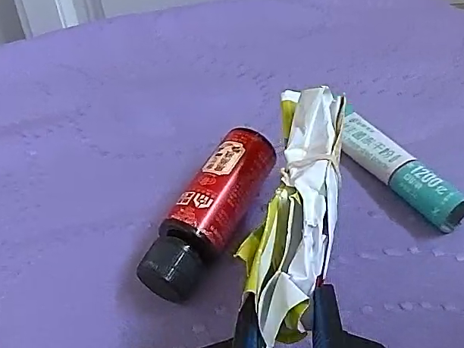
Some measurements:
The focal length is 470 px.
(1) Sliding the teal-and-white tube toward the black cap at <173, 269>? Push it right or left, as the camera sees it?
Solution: left
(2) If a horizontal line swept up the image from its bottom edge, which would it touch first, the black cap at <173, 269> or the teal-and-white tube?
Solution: the black cap
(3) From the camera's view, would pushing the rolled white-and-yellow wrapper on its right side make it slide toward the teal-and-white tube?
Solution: no
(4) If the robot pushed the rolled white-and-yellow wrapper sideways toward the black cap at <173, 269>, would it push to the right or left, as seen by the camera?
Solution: left
